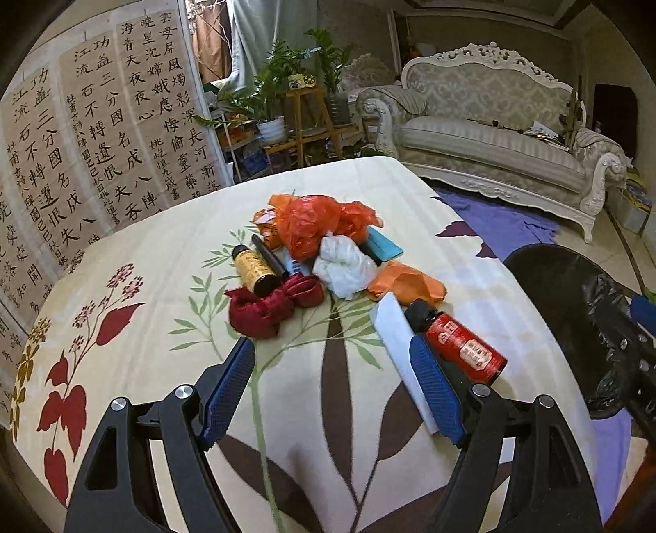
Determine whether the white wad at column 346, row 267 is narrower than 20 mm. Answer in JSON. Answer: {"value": false}
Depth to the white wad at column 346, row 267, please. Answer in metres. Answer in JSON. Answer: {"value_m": 0.172}
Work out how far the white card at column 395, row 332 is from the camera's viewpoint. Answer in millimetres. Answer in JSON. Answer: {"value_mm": 147}
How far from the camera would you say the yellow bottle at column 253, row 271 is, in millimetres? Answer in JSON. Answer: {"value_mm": 193}
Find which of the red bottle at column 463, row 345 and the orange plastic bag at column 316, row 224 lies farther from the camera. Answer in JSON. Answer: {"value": "orange plastic bag"}
